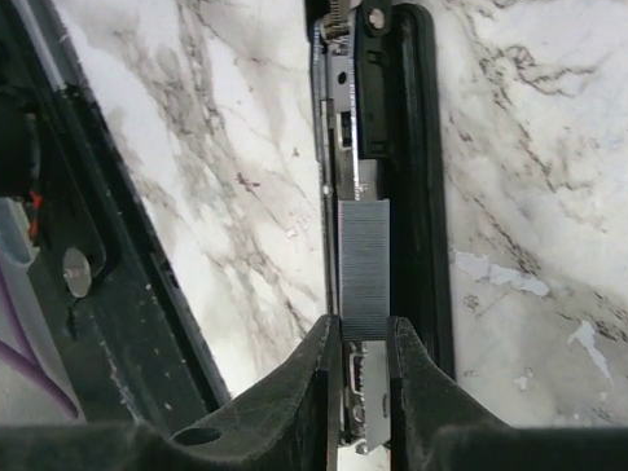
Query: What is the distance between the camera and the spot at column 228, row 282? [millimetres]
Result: about 272 millimetres
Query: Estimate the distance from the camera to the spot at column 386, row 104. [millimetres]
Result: about 177 millimetres
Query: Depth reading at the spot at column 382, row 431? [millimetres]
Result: about 177 millimetres
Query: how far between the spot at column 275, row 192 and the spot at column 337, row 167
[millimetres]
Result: about 65 millimetres
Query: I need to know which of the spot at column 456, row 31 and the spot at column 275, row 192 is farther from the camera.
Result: the spot at column 275, row 192
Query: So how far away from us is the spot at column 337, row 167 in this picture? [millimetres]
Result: about 181 millimetres
